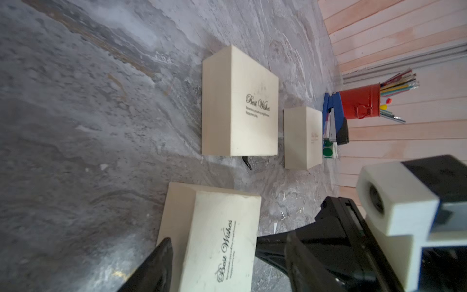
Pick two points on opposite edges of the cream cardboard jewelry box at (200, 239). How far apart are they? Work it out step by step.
True size ≈ 7.7 cm
Edges: (158, 235), (255, 246)
Size in the image = √((255 - 158)² + (246 - 235)²) = 98 px
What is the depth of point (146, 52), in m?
0.111
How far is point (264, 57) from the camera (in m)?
0.223
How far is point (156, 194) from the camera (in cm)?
11.7
